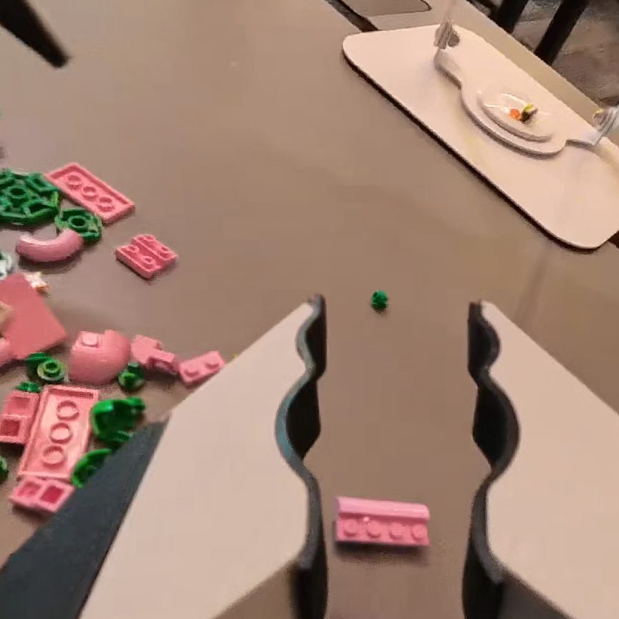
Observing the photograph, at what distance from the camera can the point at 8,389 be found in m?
0.199

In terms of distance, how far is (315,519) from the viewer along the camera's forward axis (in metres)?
0.075

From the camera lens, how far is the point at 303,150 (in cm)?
32.5

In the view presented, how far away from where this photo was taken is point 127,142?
11.47 inches

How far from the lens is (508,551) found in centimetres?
6.7

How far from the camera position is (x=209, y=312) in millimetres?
238

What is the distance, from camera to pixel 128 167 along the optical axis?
28.1 centimetres
